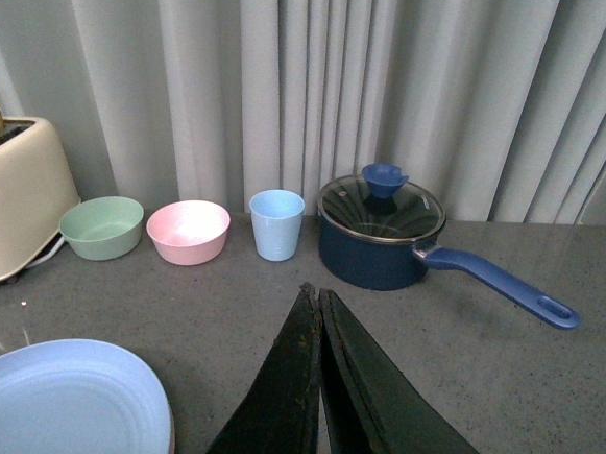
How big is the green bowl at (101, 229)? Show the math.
True size ≈ 11.1 cm
Opposite edges: (59, 228), (141, 228)
Apparent size = 141 - 59 = 82 px
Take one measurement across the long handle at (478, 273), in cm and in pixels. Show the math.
True size ≈ 17.8 cm
Opposite edges: (417, 244), (579, 321)
Apparent size = sqrt((579 - 417)^2 + (321 - 244)^2) = 179 px
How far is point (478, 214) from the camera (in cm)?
67.8
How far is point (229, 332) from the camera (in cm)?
47.6
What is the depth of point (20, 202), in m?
0.536
